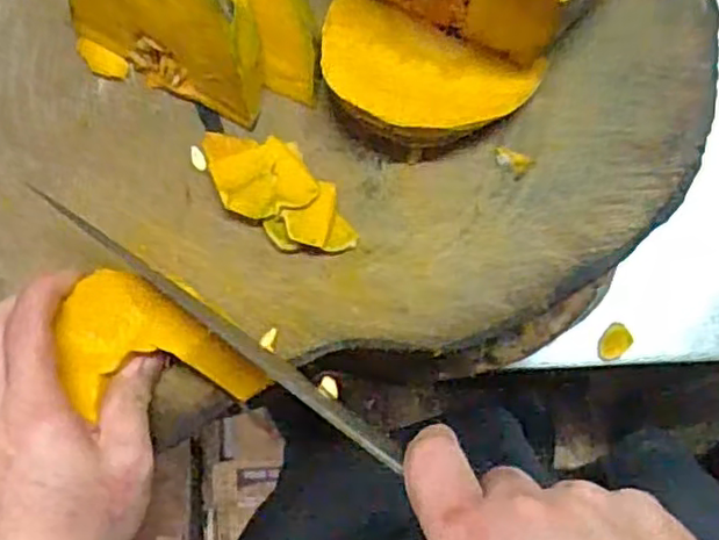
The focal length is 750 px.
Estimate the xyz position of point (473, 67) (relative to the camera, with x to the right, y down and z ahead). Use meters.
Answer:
(0.055, -0.097, 0.362)

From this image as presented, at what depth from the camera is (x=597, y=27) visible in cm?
36.8

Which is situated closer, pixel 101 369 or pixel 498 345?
pixel 101 369

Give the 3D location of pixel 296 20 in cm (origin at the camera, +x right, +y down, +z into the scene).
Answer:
(-3.0, -12.1, 36.6)

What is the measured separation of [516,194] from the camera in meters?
0.372

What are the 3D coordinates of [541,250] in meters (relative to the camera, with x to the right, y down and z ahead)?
(0.089, -0.010, 0.366)

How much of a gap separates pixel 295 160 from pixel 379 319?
0.090 m

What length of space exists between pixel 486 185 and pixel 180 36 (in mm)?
165

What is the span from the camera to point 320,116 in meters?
0.386

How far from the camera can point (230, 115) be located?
385 mm

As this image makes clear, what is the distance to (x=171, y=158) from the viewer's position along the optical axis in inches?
15.69

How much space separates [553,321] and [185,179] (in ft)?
0.794

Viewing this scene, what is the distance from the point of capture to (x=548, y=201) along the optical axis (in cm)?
36.8

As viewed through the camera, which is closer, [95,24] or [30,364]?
[30,364]

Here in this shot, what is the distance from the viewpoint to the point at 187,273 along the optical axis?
39.3 centimetres

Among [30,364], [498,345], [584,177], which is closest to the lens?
[30,364]

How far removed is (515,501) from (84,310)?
217 millimetres

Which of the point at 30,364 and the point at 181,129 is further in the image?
the point at 181,129

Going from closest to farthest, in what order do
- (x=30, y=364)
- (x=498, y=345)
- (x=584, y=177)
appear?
(x=30, y=364) → (x=584, y=177) → (x=498, y=345)

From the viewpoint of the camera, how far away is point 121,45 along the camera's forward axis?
0.396 meters

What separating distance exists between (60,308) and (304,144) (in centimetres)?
14.3

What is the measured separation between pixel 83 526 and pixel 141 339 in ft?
0.280

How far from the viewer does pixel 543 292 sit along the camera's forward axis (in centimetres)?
36.8
